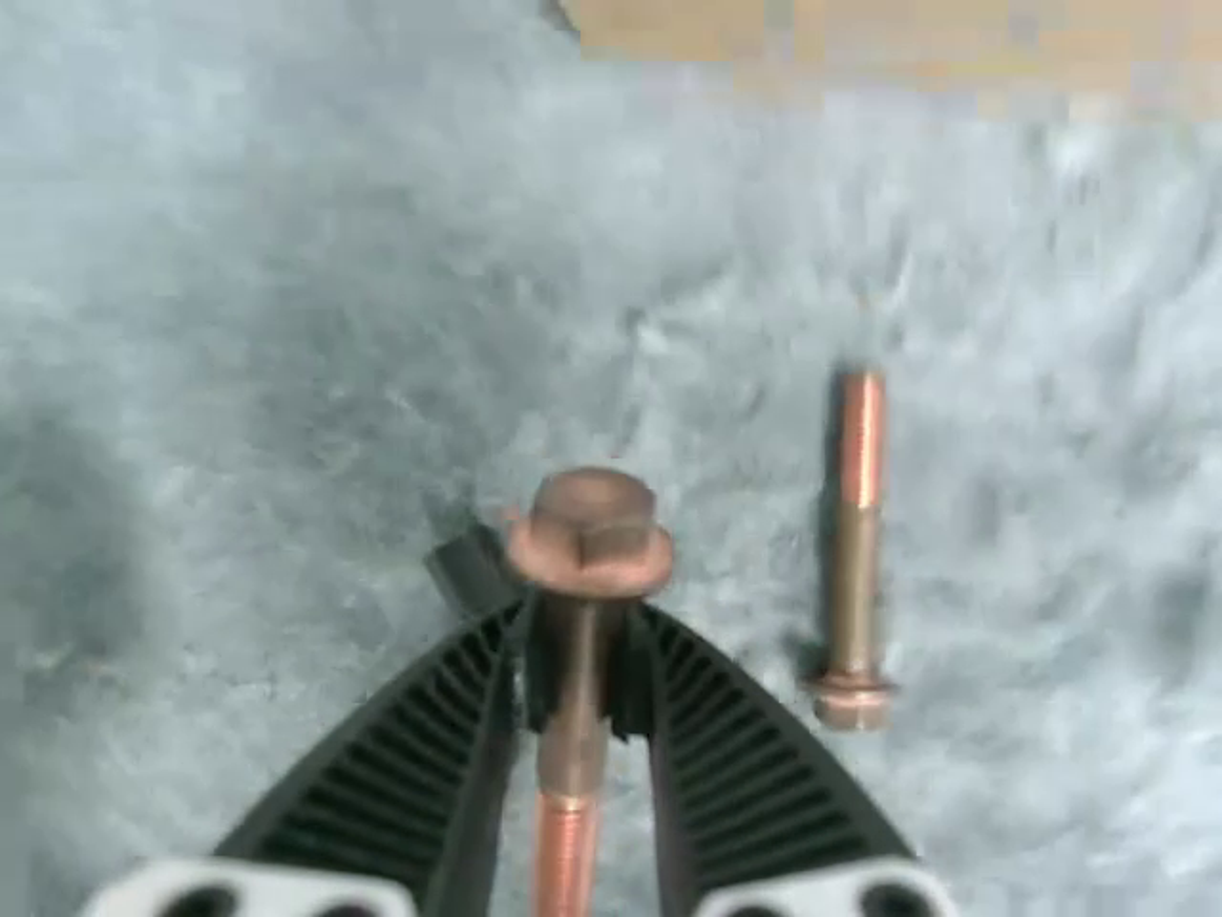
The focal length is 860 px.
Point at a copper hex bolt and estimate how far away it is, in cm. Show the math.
Pixel: (854, 692)
Edges: (853, 373), (853, 728)
Size in the image = 728 − 373 = 355 px
True size ≈ 7.9 cm
Depth = focal length × true size / size in the image = 860 × 7.9 / 355 = 19.1 cm
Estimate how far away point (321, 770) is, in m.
0.09
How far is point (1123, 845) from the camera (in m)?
0.18
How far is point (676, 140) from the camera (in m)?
0.21
